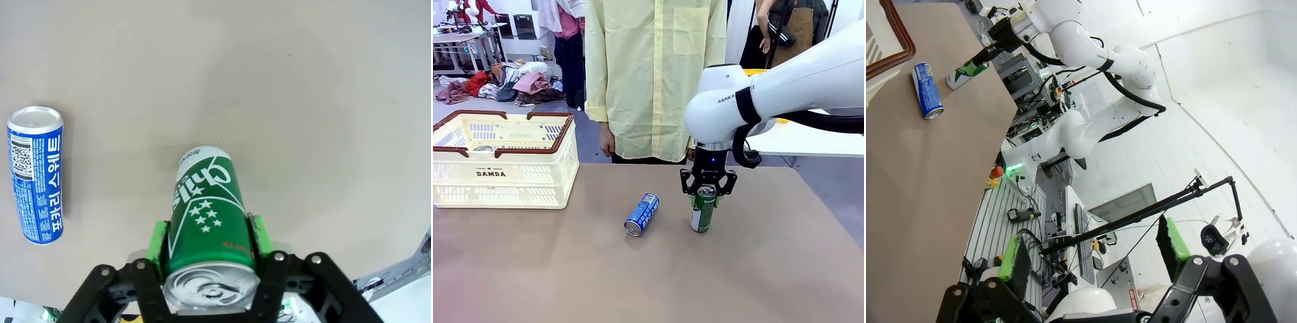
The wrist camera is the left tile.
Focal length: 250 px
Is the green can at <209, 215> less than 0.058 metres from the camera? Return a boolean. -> false
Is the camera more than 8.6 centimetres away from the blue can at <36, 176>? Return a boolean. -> true
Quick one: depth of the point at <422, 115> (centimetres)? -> It's roughly 21.9 centimetres from the lens.
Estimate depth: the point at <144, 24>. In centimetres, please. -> Somewhere near 16.5 centimetres.
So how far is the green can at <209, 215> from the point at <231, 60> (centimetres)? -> The distance is about 12.3 centimetres.
